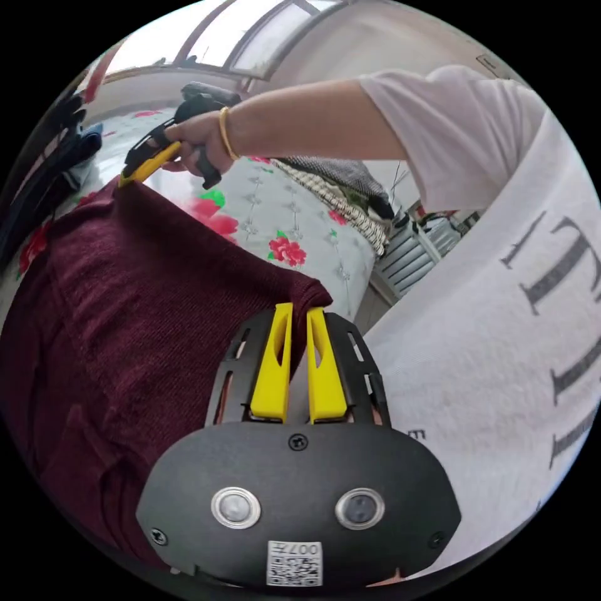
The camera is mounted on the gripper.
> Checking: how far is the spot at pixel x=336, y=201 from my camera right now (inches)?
28.1 in.
